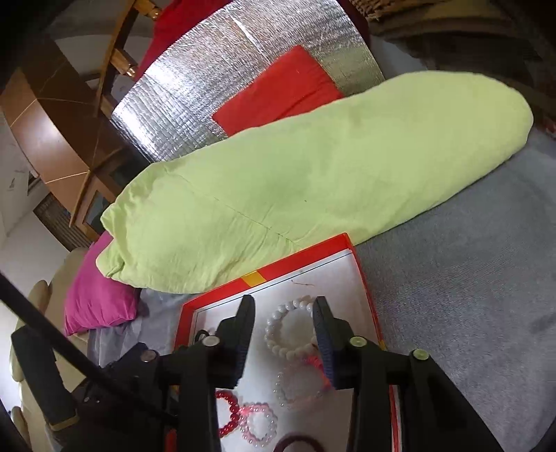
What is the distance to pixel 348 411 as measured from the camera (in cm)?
12.2

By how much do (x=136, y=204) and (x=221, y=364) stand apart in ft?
1.347

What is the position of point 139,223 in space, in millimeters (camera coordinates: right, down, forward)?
(-244, -37, 306)

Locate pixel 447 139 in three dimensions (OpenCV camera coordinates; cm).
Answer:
(17.0, -10.8, 14.9)

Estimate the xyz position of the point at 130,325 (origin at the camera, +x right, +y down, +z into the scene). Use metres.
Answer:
(-0.443, 0.235, 0.480)

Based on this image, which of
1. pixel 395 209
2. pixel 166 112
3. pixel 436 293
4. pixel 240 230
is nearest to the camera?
pixel 436 293

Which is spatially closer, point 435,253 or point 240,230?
point 435,253

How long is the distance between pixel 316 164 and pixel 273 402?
0.794 feet

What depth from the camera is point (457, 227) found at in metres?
0.163

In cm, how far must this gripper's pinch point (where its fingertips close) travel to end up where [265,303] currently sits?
12.1

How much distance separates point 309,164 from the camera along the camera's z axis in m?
0.216

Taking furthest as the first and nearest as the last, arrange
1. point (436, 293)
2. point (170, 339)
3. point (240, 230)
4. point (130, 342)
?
point (130, 342) → point (170, 339) → point (240, 230) → point (436, 293)

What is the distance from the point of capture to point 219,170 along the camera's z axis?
25.0 centimetres

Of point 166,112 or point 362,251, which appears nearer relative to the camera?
point 362,251

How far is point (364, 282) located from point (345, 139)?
14.7cm

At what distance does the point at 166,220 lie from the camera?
0.273 m

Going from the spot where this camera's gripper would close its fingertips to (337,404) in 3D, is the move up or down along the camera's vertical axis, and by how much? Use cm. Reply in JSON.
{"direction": "down", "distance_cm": 9.0}

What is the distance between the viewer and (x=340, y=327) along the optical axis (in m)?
0.086

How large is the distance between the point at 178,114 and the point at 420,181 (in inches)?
32.93

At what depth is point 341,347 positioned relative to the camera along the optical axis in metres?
0.071

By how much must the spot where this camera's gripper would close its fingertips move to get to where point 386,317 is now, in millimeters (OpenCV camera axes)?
(89, 26, 32)

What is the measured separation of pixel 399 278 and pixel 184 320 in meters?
0.295

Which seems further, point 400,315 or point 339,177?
point 339,177

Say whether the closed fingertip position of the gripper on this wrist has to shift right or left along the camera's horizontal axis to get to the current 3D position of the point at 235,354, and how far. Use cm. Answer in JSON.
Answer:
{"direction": "left", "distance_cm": 1.9}

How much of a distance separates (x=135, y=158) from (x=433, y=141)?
105.3 centimetres

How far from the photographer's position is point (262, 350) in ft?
0.673

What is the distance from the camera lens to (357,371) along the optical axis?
62mm
